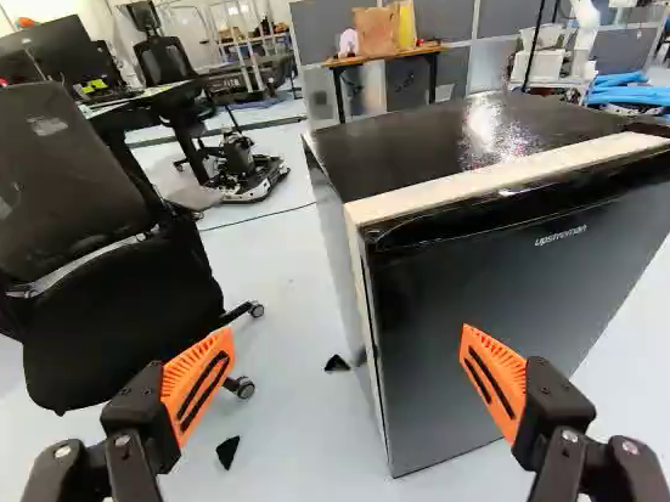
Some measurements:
Operator: What's the depth of the black office chair at (118, 298) in this frame?
Robot: 0.764 m.
Operator: what is distance of pixel (612, 219) to the camera
Robot: 0.331 m.
Operator: What's the camera's distance to pixel (502, 418)?
Robot: 0.124 m.
Operator: camera distance: pixel (263, 75) less than pixel (638, 173)?
Robot: No.
Operator: Please determine how far apart pixel (612, 219) and the black office chair at (118, 298) are.
Robot: 1.005 m.
Operator: How far is pixel (308, 473) from where the picture was taken?
Robot: 0.764 m.
Operator: Could you tell me how far apart pixel (502, 418) and pixel (638, 173) really are?
Robot: 0.360 m.
